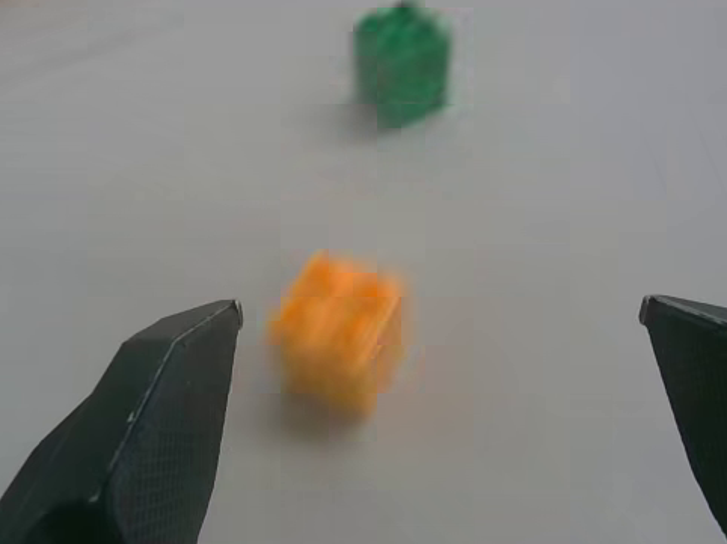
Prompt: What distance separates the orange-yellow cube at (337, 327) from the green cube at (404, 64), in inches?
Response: Around 5 inches.

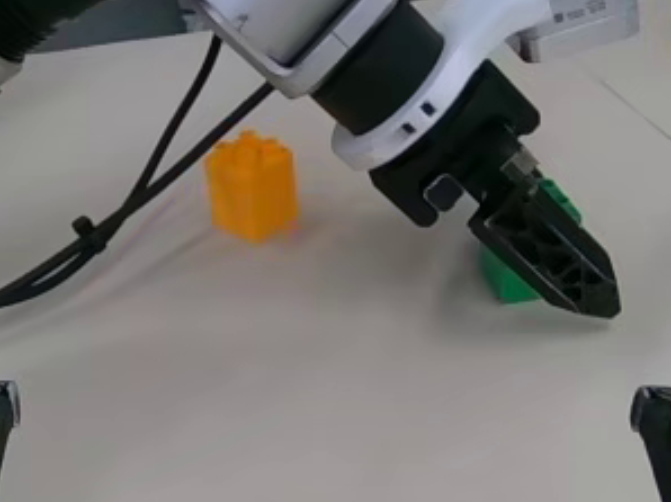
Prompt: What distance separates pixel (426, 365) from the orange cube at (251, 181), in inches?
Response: Around 5 inches.

